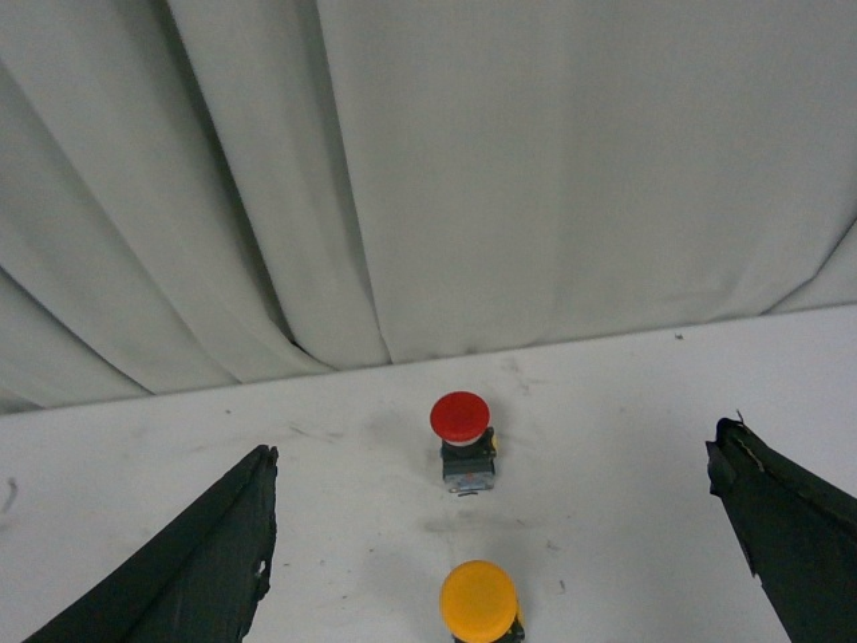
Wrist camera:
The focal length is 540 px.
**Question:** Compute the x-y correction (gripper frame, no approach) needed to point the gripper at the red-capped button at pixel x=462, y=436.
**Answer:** Right 0.5in, down 6.1in

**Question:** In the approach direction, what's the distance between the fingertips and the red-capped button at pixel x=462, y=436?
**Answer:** Approx. 7.0in

